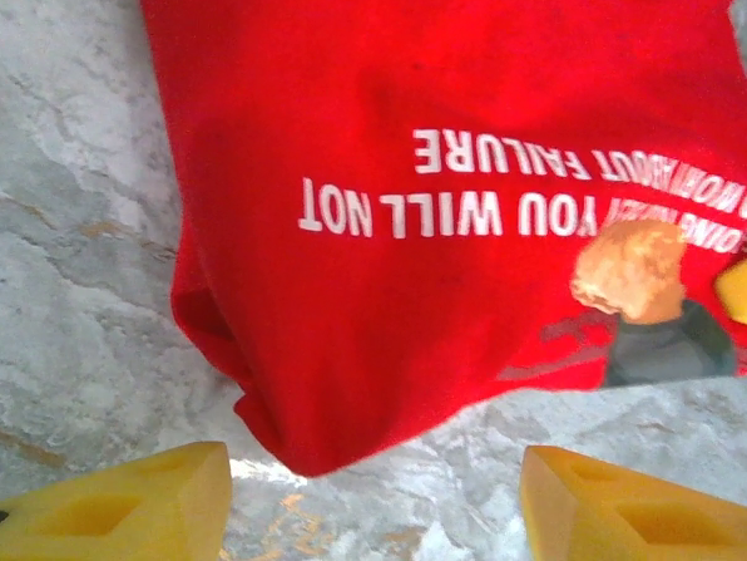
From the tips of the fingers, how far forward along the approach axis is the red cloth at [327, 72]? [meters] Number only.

0.039

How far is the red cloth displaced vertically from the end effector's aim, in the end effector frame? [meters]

0.063 up

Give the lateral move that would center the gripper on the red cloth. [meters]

0.007 left

